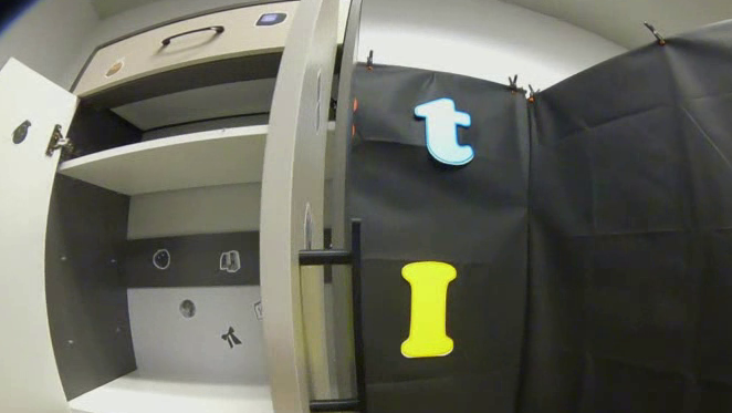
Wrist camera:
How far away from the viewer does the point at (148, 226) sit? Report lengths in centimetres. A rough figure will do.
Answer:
65 centimeters.
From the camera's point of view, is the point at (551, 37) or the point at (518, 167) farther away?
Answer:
The point at (551, 37).
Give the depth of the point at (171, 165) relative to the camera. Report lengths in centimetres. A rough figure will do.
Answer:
54 centimeters.
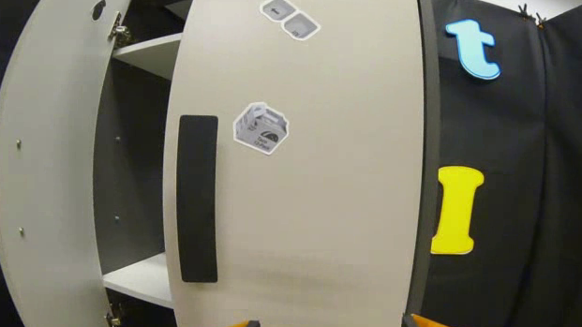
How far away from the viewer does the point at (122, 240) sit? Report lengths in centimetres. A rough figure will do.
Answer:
48 centimeters.
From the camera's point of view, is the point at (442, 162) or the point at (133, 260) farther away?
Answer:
The point at (442, 162).
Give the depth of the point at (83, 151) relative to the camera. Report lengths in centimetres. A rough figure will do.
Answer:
40 centimeters.
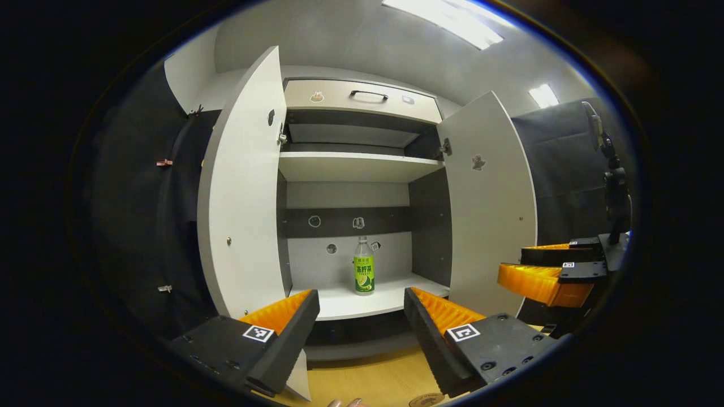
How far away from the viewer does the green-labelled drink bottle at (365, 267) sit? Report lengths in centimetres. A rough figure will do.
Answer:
52 centimeters.
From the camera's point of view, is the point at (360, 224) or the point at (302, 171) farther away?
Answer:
The point at (360, 224).
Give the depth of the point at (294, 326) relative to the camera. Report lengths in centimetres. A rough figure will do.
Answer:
9 centimeters.
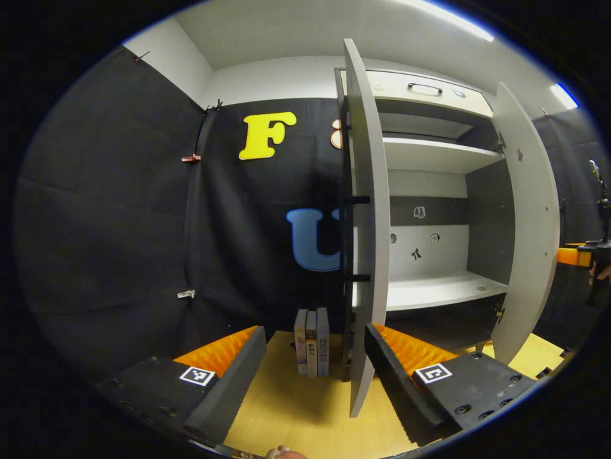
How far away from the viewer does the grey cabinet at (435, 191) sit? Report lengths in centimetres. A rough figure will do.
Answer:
65 centimeters.
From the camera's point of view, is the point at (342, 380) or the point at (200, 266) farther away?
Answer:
The point at (200, 266).
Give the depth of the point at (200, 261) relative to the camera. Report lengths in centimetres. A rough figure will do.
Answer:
88 centimeters.
